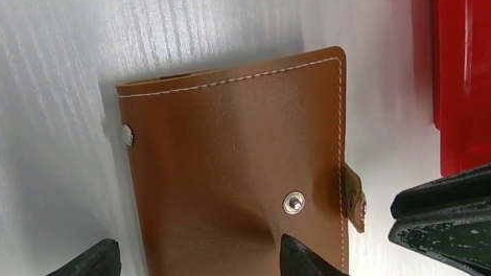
| lens-to-small brown leather-like folding wallet at (x=236, y=147) distance | 14 cm |
| the small brown leather-like folding wallet at (x=236, y=147) left-right relation to gripper | right |
